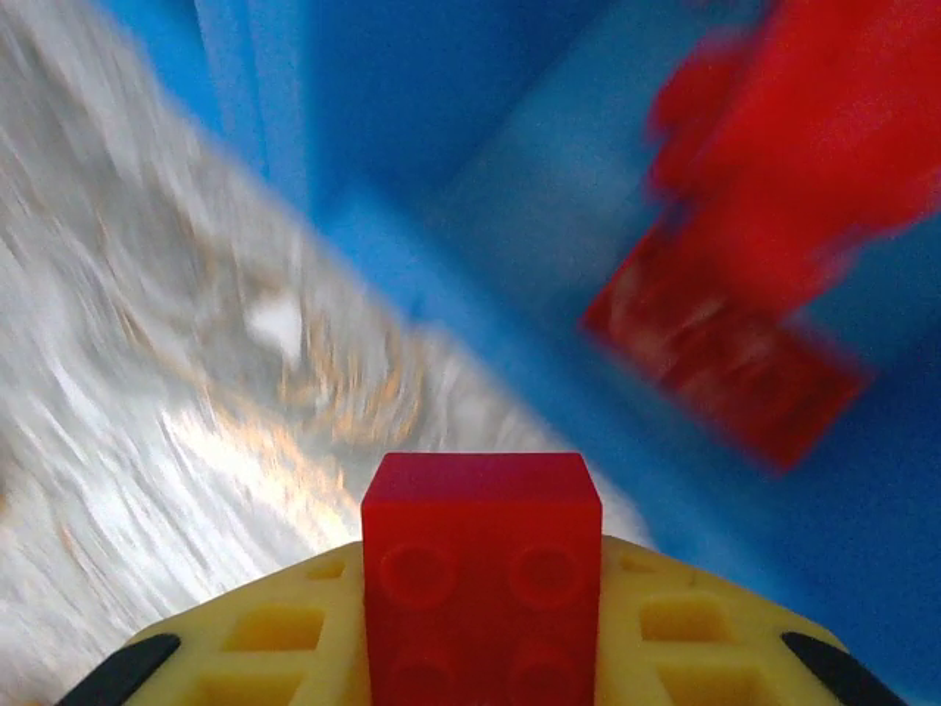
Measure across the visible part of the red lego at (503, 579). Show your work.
Real span ≈ 3.0 cm
Opposite edges: (365, 579), (599, 579)
Span in pixels = 599 - 365 = 234 px
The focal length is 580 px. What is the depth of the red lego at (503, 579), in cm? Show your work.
Distance = focal length · real span / span in pixels = 580 · 3.0 / 234 = 7.4 cm
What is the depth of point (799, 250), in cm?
9.9
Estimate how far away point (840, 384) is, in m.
0.14
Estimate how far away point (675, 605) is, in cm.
7.0
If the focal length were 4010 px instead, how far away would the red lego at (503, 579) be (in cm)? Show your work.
Distance = focal length · real span / span in pixels = 4010 · 3.0 / 234 = 51.4 cm
